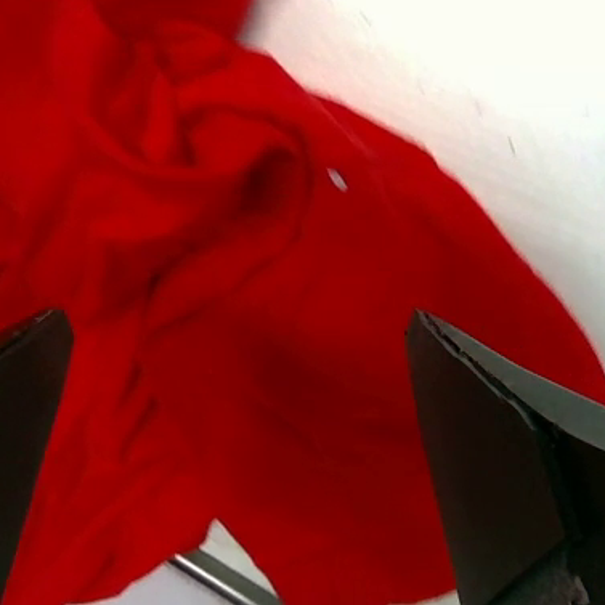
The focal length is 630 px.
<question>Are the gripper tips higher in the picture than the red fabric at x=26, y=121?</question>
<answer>no</answer>
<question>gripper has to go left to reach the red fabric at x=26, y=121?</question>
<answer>yes</answer>
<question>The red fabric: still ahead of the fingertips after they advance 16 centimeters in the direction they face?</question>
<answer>no</answer>
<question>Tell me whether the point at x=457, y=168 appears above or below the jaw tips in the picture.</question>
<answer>above</answer>
